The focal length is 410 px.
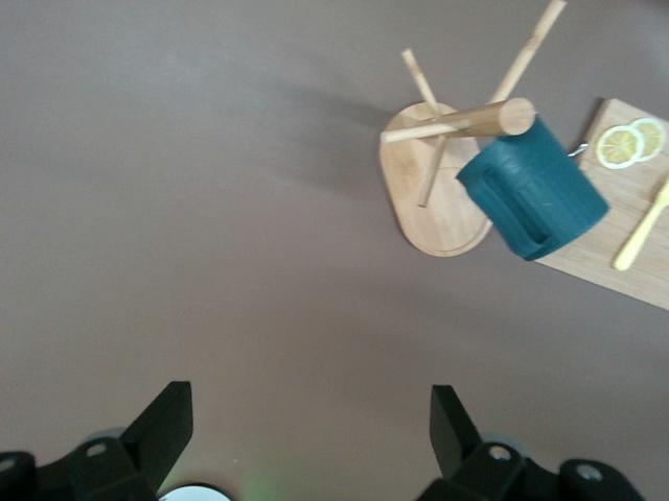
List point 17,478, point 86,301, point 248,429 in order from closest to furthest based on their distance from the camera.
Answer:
point 17,478, point 86,301, point 248,429

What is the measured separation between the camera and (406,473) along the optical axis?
27.63 inches

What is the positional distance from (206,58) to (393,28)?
0.244 metres

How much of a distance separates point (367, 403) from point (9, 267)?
576 mm

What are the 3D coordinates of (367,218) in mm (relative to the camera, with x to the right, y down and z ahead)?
(42, -52, 582)

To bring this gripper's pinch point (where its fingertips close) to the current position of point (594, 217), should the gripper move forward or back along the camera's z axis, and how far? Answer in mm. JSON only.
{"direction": "forward", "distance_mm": 136}

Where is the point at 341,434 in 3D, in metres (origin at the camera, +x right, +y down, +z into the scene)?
(0.006, 0.302, 0.676)

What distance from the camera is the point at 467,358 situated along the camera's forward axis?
0.647 meters

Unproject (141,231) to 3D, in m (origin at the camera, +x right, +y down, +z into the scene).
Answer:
(-0.280, -0.034, 0.575)

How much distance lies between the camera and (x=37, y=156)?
54.4 centimetres

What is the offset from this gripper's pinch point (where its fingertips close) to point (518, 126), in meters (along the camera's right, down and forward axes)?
(0.133, -0.149, 0.109)

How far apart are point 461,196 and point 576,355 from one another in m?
0.336

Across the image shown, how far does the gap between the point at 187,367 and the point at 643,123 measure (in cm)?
74.2

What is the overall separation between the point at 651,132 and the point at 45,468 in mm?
699

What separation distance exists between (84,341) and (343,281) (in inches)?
16.13

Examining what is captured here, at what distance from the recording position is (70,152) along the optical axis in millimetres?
544

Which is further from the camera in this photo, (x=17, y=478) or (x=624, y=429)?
(x=624, y=429)

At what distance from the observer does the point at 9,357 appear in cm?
62.2

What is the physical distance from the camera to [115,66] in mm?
518

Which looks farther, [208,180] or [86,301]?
[86,301]

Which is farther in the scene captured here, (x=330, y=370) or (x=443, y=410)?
(x=330, y=370)

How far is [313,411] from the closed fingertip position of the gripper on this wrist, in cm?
53.6

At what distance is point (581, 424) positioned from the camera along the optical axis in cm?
68.8

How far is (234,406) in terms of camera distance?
2.152 feet

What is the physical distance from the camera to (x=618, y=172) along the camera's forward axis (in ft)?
1.833

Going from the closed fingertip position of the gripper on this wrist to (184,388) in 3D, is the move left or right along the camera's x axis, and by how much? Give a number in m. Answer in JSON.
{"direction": "left", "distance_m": 0.045}

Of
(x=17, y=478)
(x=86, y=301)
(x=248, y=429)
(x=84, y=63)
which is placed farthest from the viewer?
(x=248, y=429)
